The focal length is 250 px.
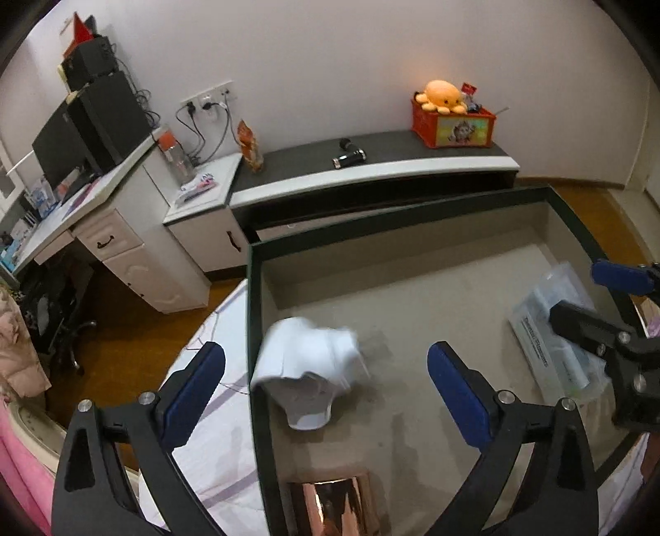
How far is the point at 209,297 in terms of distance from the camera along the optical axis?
1.141 metres

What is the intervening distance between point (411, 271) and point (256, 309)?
0.124 m

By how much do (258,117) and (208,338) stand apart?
1.036 metres

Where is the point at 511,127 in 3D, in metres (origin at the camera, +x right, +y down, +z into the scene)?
(1.028, -0.790, 0.935)

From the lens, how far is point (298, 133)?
3.296 ft

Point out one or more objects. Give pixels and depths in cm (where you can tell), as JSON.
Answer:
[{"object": "desk", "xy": [103, 206]}, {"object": "orange crate", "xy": [454, 124], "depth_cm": 78.0}, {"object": "low cabinet", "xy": [371, 173], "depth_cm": 81.6}, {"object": "white plug adapter", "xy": [205, 101], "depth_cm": 81.1}, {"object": "shallow dark-rimmed box", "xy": [413, 219], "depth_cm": 17.6}]

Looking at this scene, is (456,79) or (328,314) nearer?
(328,314)

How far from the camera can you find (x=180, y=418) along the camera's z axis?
0.210ft

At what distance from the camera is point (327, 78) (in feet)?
2.669

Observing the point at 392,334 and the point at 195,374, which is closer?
the point at 195,374

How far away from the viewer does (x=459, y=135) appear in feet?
2.680

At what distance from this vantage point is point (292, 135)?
1.011 meters

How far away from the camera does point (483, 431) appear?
56 millimetres

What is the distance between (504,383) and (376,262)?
137 millimetres

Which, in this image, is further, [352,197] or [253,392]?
[352,197]

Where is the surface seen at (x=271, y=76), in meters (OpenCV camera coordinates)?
(-0.211, -0.782, 0.781)

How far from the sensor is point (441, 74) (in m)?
0.777

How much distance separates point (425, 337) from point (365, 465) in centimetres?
9.7
